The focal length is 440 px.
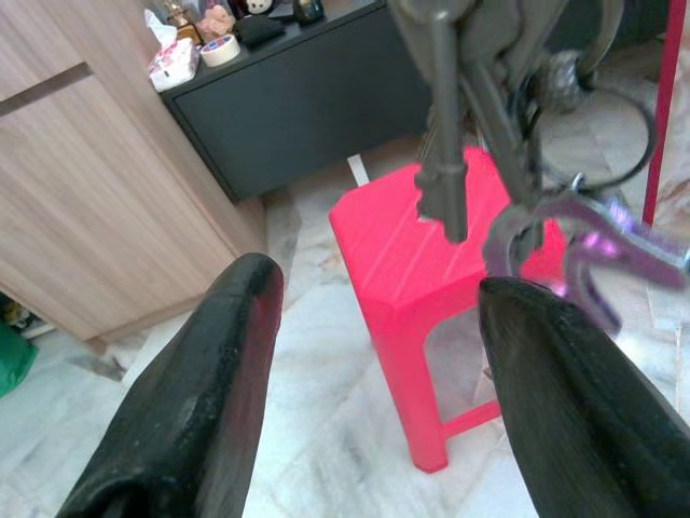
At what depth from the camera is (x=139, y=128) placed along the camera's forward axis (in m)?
0.886

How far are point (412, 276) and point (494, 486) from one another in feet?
1.474

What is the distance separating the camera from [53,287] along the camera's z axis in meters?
1.099

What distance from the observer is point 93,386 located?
1214 millimetres

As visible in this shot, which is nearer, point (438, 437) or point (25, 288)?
point (438, 437)

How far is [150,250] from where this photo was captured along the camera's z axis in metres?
1.077

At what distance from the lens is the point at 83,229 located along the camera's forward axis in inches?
39.65

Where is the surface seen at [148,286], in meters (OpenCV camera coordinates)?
(-0.520, 0.080, 1.150)

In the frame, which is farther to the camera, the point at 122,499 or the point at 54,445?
the point at 54,445

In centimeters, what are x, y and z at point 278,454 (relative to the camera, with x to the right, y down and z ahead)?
(-13.9, 41.1, 90.3)

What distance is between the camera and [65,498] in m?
0.997

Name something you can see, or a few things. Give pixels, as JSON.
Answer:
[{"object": "purple clip", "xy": [589, 254]}]

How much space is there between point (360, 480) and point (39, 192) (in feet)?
2.916

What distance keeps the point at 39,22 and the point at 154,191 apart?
0.357 metres

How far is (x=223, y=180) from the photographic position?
1158 mm

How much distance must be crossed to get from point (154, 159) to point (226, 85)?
24.0 cm

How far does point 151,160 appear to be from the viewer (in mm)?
930

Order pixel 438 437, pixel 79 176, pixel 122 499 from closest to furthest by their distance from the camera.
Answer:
1. pixel 122 499
2. pixel 438 437
3. pixel 79 176
